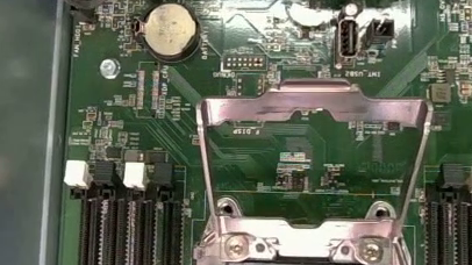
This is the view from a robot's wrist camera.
Tell me the x, y and z of the round coin battery as seen from the camera, in centimetres, with x right, y down, z forward.
Answer:
(-3.1, -3.5, 17.2)
